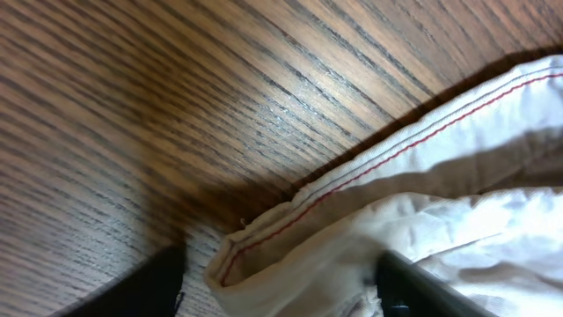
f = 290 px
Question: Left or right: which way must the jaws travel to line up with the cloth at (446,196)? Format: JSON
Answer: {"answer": "right"}

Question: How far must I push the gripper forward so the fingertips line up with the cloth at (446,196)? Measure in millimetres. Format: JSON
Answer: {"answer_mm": 12}

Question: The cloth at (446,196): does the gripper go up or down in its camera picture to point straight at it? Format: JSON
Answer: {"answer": "up"}

